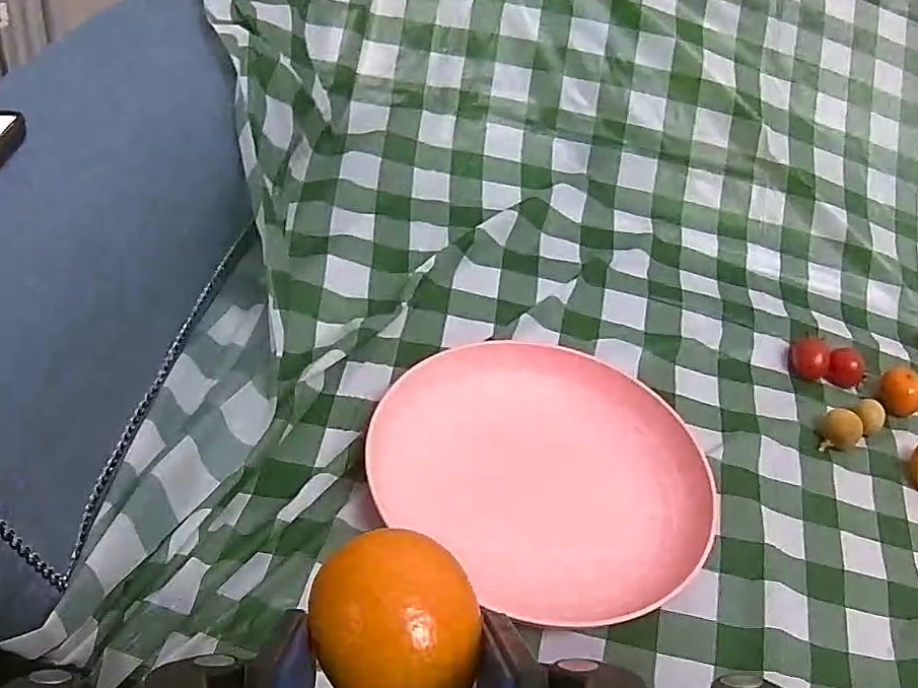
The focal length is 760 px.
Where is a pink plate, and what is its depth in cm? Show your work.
Position in the image: (568, 489)
Opposite edges: (412, 368), (678, 590)
Size in pixels = √((678 - 412)² + (590 - 368)²) = 346 px
True size ≈ 19.6 cm
Depth = focal length · true size / size in pixels = 760 · 19.6 / 346 = 43.1 cm
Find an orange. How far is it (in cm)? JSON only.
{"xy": [394, 613], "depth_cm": 12.9}
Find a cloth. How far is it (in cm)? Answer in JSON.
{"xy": [669, 77], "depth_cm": 58.8}
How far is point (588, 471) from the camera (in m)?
0.432
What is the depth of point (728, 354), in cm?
52.4
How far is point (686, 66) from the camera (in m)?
0.582
